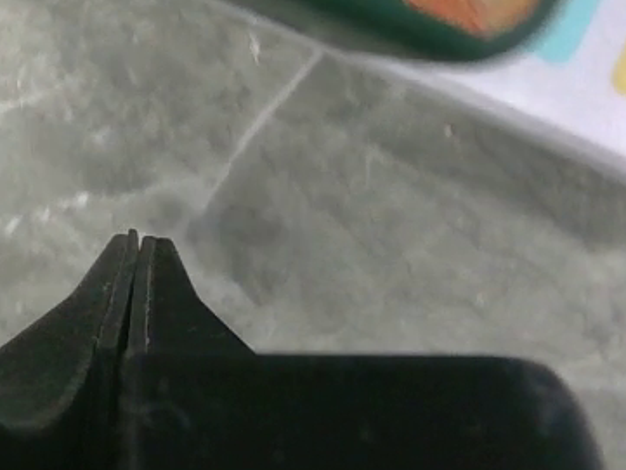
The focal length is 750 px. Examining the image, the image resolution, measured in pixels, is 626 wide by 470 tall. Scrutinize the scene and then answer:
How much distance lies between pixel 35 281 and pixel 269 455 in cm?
14.3

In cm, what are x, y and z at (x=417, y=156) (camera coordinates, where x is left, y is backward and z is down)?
(-2.2, -16.9, -1.7)

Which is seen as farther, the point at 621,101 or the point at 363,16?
the point at 621,101

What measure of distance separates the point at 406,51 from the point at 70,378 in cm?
4.9

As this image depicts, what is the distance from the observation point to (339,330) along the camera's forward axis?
0.582 ft

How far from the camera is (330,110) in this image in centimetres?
16.3

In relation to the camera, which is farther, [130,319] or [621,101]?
[621,101]

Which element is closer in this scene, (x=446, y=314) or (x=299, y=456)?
(x=299, y=456)

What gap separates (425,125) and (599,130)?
37mm

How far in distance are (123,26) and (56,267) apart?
55 millimetres

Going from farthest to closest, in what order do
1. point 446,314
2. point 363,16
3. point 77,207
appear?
point 446,314
point 77,207
point 363,16

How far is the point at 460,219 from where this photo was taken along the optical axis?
0.175 metres

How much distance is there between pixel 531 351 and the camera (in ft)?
0.613

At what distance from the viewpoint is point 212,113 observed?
159mm

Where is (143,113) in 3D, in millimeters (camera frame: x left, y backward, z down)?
(36, -156, -26)

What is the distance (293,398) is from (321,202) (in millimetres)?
135

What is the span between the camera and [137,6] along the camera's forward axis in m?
0.150

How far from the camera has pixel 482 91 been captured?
5.35 inches

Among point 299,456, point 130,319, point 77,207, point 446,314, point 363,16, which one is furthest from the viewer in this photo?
point 446,314

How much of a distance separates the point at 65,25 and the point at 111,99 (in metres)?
0.018

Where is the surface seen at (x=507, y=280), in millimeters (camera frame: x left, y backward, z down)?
(-42, -181, 9)

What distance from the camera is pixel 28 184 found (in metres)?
0.156

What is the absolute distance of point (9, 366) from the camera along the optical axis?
8.1cm
